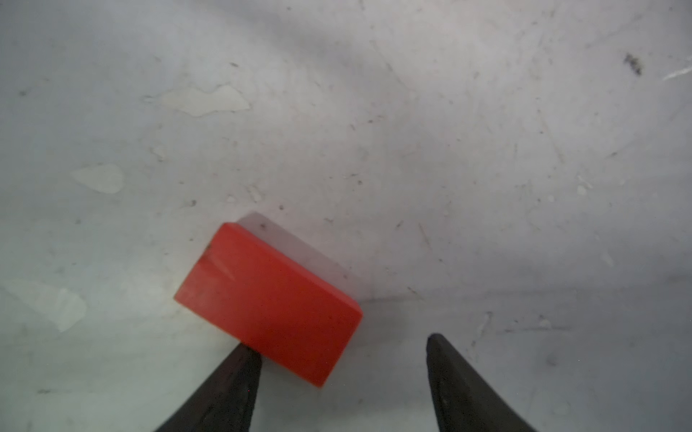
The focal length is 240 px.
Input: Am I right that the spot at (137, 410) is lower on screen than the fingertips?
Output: Yes
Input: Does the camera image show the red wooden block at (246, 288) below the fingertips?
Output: No
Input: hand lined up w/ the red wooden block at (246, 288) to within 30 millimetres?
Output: No
